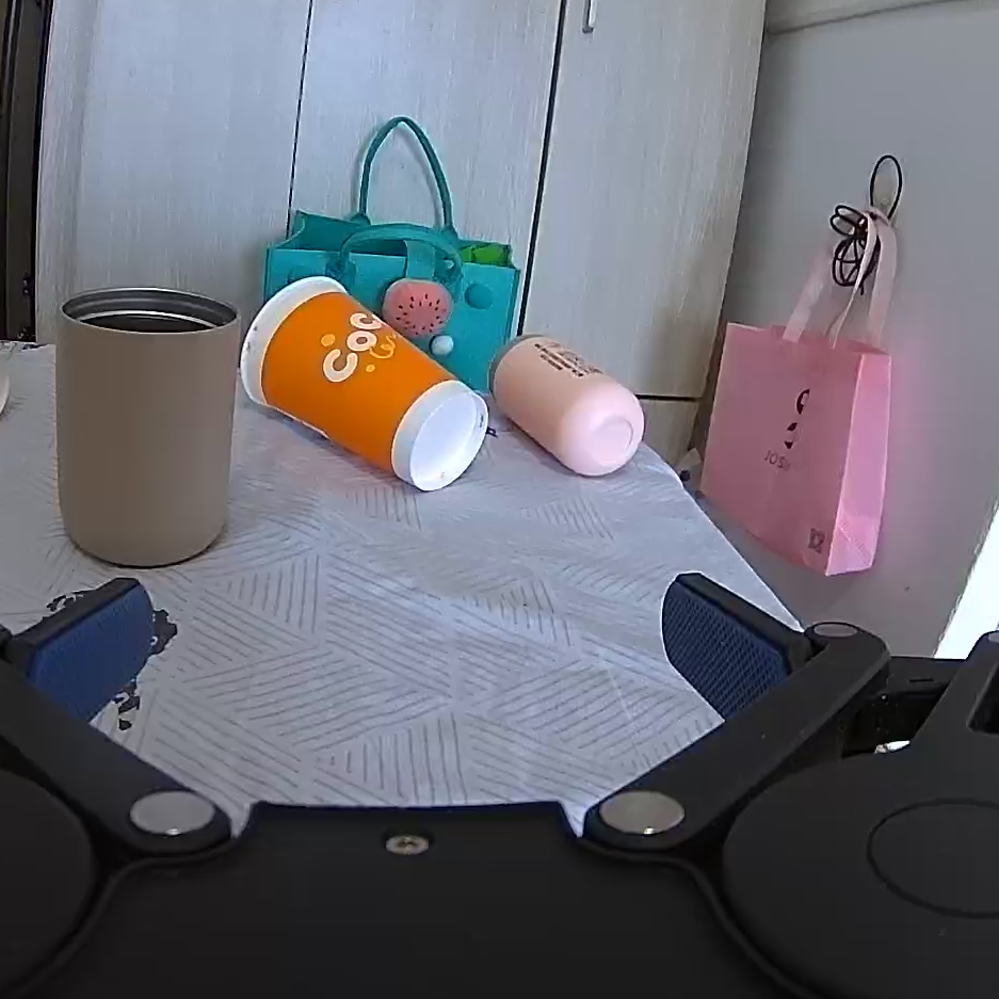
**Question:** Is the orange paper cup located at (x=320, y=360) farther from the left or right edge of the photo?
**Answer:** Right

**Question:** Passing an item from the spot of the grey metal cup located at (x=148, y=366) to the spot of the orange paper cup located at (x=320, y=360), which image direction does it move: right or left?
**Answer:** Right

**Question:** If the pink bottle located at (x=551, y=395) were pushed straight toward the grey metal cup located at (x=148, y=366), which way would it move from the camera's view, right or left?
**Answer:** Left

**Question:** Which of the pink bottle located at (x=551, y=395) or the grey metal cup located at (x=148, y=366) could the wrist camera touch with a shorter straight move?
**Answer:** The grey metal cup

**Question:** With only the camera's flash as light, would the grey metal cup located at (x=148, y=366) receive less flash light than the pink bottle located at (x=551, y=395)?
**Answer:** No

